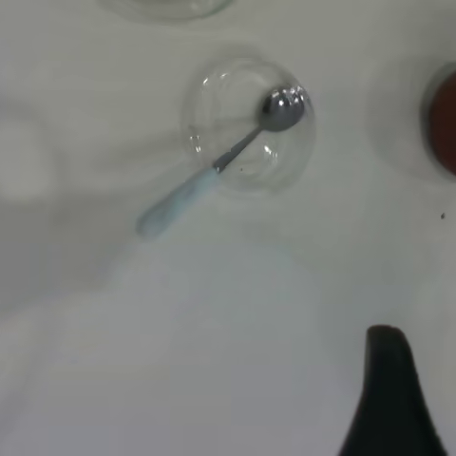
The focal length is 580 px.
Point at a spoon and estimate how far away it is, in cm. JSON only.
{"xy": [282, 109], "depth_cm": 39.1}
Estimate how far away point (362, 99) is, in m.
0.424
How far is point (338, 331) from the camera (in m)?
0.432
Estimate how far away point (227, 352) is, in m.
0.388
